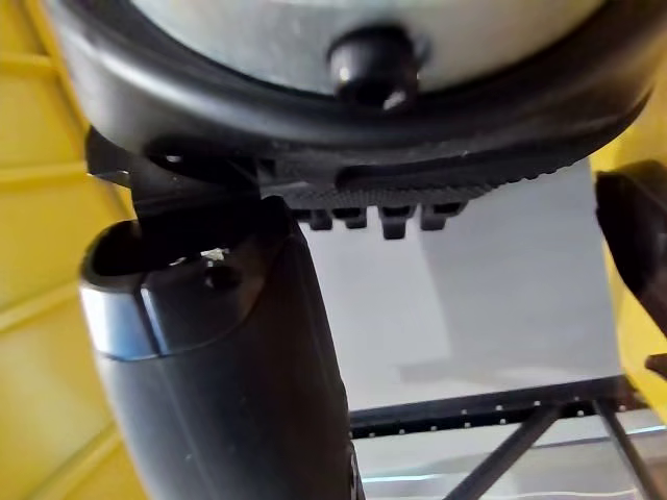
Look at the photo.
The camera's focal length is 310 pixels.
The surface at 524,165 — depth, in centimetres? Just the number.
7.0
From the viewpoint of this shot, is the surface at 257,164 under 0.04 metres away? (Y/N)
N
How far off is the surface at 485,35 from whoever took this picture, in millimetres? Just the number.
49
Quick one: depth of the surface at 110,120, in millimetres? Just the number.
60
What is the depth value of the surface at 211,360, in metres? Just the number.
0.057
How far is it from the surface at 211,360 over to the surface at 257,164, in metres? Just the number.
0.043
